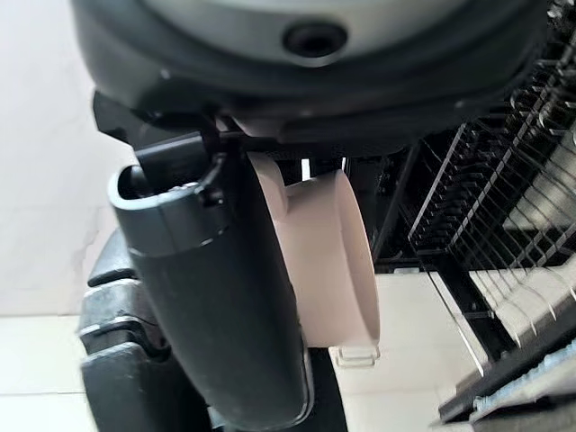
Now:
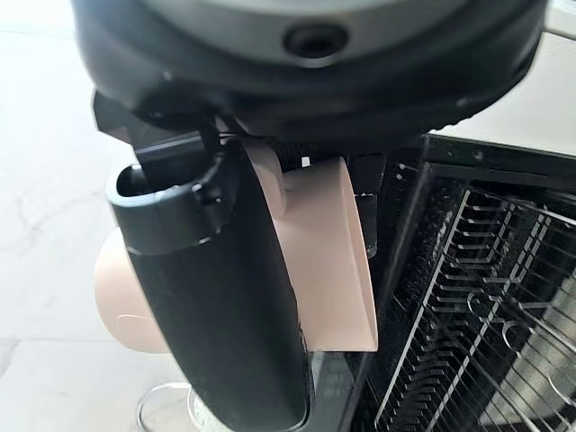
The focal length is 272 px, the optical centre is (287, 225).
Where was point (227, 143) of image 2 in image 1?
on the gripper
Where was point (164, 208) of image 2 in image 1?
on the gripper
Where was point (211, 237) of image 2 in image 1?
on the gripper
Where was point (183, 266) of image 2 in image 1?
on the gripper
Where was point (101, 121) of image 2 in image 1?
on the gripper
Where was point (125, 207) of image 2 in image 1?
on the gripper
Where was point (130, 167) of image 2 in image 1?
on the gripper
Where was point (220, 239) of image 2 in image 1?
on the gripper
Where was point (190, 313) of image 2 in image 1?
on the gripper
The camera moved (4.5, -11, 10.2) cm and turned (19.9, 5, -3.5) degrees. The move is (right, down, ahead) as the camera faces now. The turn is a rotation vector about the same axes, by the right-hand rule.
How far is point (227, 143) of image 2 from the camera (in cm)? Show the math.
Same point in image 1: it moves with the camera, so can't triangulate
Depth by eye: about 6.6 cm
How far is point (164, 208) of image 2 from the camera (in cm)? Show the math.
Same point in image 1: it moves with the camera, so can't triangulate
Depth by eye: about 5.9 cm
